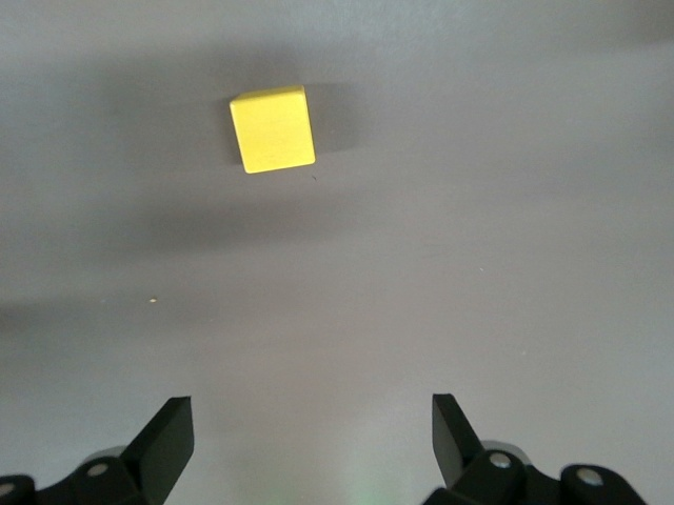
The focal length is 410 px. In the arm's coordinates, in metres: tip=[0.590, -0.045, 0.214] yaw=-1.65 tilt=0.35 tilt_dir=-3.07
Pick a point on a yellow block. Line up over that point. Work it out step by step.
Yellow block: pixel (272, 126)
Going straight down, the gripper lands at: (310, 213)
Gap right in the picture ~ -0.023 m
Gap up in the picture ~ 0.081 m
Picture right, in the arm's axes = (cos(yaw), sin(yaw)) = (cos(-1.65), sin(-1.65)) = (-0.079, -0.997)
Picture up, in the arm's axes = (-sin(yaw), cos(yaw)) = (0.997, -0.079)
Move = gap right * picture right + gap up * picture up = -0.023 * (-0.079, -0.997) + 0.081 * (0.997, -0.079) = (0.083, 0.017) m
New position = tip + move = (0.590, -0.045) + (0.083, 0.017) = (0.673, -0.028) m
Length of the move = sqrt(0.083**2 + 0.017**2) = 0.085 m
Already lined up (within 0.02 m)? 0.085 >= 0.02, so no
